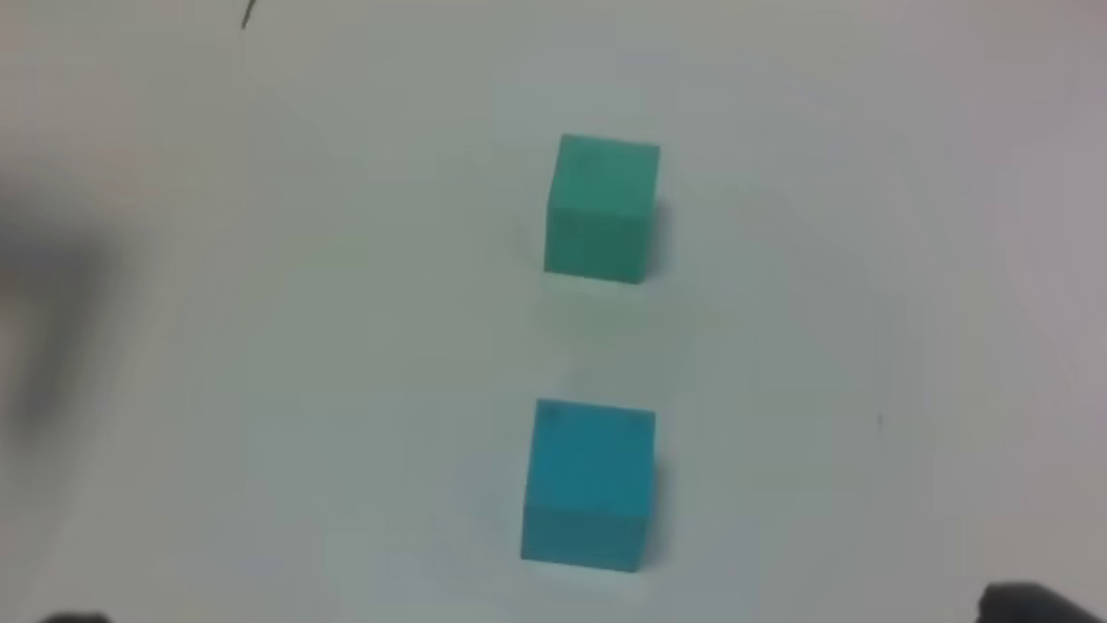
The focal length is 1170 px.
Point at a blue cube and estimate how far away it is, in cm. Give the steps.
Position in the image: (592, 452)
Edges: (582, 564), (600, 407)
Size in the image = √((600 - 582)² + (564 - 407)²) = 158 px
True size ≈ 5.4 cm
Distance from the camera = focal length · true size / size in the image = 1170 · 5.4 / 158 = 40.0 cm
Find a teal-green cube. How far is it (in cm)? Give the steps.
Position in the image: (600, 206)
Edges: (593, 278), (610, 141)
Size in the image = √((610 - 593)² + (278 - 141)²) = 138 px
True size ≈ 5.7 cm
Distance from the camera = focal length · true size / size in the image = 1170 · 5.7 / 138 = 48.3 cm
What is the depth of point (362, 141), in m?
0.54
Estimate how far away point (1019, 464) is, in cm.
44.2
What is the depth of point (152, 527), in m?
0.41
